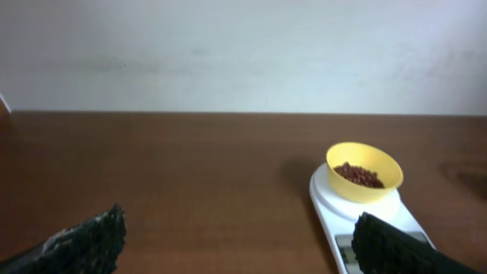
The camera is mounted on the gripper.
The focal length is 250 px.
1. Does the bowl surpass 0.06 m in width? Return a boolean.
true
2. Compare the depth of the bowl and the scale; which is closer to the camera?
scale
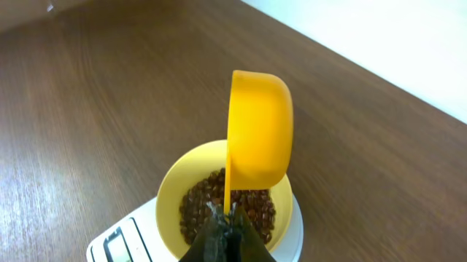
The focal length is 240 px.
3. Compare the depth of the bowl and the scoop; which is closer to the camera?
scoop
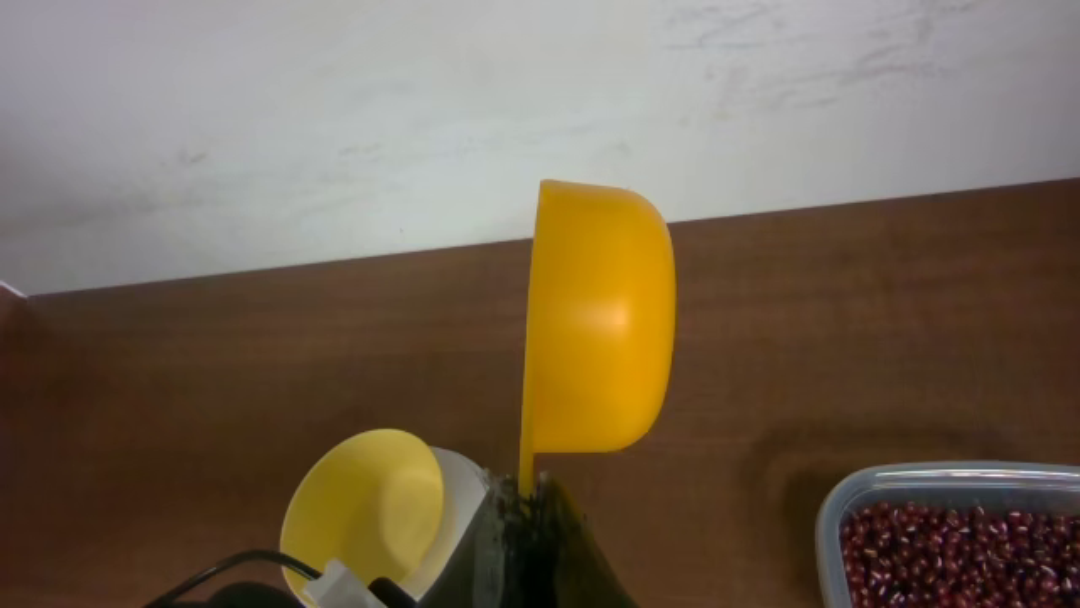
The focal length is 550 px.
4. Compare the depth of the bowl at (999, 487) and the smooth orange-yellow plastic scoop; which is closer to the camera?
smooth orange-yellow plastic scoop
